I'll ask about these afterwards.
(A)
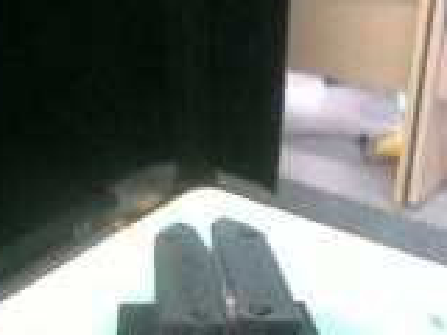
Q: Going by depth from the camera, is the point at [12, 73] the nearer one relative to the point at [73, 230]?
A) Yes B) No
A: A
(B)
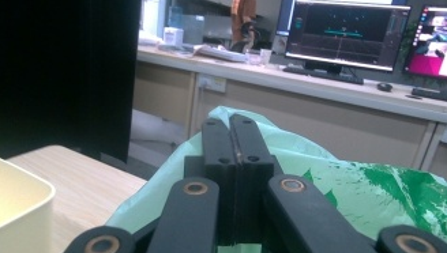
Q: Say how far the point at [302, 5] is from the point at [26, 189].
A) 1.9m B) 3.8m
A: A
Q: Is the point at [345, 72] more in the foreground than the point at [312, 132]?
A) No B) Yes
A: A
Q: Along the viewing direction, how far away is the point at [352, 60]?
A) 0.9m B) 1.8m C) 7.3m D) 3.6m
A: B
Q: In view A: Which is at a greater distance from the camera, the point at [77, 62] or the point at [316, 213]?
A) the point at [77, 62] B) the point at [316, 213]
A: B
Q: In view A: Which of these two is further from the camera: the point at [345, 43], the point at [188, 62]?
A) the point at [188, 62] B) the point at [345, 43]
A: B
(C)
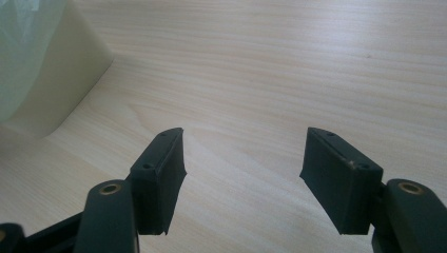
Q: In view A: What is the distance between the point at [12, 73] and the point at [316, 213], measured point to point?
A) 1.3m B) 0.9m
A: B
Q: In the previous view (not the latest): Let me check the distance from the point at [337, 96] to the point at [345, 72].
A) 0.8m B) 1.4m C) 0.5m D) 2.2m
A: C
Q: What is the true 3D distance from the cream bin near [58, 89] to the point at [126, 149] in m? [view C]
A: 0.1m
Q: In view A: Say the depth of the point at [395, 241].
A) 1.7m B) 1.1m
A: A
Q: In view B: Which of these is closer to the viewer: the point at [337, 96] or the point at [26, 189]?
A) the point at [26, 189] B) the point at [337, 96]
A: A
